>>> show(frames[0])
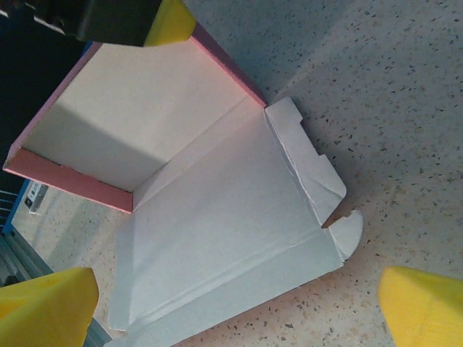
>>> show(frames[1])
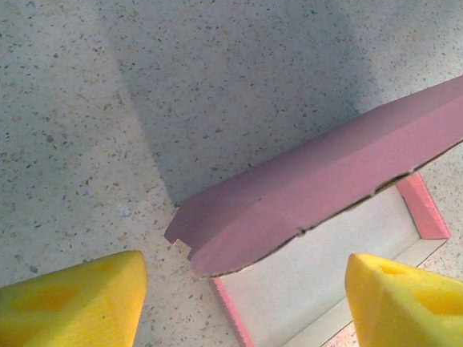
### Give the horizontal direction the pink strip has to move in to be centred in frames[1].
left

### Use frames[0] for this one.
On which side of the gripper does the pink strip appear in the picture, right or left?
left

